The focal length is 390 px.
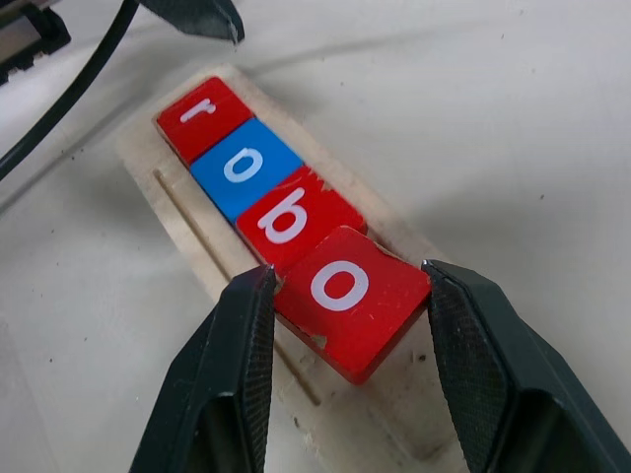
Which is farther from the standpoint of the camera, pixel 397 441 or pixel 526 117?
pixel 526 117

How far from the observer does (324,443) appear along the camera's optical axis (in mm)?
101

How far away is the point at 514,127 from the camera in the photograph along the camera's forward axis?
135mm

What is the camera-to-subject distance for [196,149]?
0.146m

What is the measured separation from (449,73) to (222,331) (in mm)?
136

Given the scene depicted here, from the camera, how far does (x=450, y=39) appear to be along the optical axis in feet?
0.529

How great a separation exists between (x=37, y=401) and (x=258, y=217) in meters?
0.098

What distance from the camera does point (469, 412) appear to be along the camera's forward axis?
7.3cm

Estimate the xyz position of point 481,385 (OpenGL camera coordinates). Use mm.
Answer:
(29, -26, -67)

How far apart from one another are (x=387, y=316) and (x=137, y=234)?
0.108 metres

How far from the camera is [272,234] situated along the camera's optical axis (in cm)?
12.3

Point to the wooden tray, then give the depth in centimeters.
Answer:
[178,211], 14.3 centimeters

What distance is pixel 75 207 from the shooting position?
0.544ft

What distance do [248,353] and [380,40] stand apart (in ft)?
0.508

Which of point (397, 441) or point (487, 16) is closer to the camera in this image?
point (397, 441)

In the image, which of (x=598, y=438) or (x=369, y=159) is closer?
(x=598, y=438)

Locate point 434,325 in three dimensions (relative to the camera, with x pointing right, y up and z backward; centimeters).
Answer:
(2.9, -2.1, -9.2)

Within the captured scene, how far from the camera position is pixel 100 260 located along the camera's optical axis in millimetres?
150
